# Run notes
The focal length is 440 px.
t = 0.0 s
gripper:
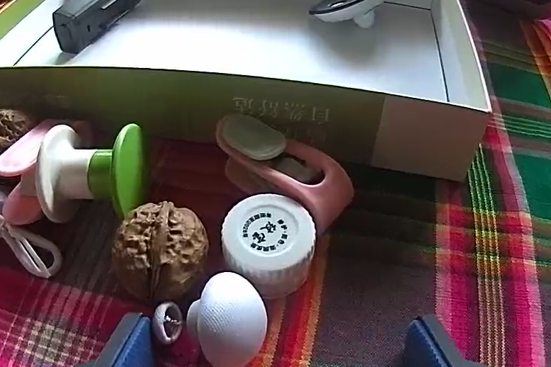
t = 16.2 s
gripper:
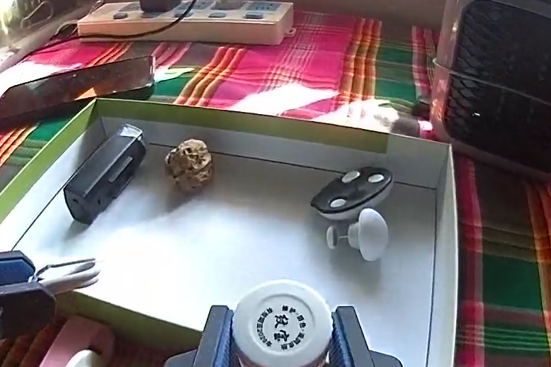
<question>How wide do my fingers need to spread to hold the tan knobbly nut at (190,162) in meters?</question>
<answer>Approximately 0.027m.</answer>
